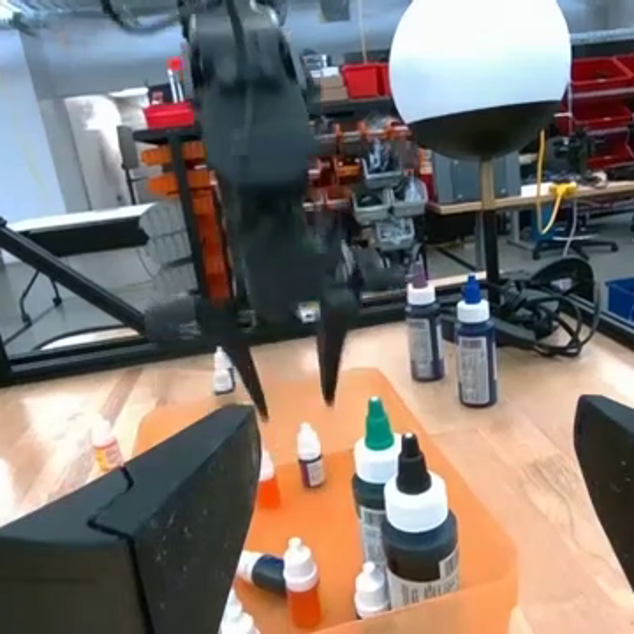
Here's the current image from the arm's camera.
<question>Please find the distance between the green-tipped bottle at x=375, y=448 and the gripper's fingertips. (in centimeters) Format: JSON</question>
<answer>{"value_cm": 17.7}</answer>
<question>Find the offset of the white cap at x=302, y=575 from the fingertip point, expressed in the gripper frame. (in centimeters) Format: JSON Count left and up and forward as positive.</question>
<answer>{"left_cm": 4.3, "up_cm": -17.0, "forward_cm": 13.3}</answer>
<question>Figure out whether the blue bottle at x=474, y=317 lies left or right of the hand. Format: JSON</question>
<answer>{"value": "right"}</answer>
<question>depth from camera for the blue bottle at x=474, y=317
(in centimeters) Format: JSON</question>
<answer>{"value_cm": 49.2}</answer>
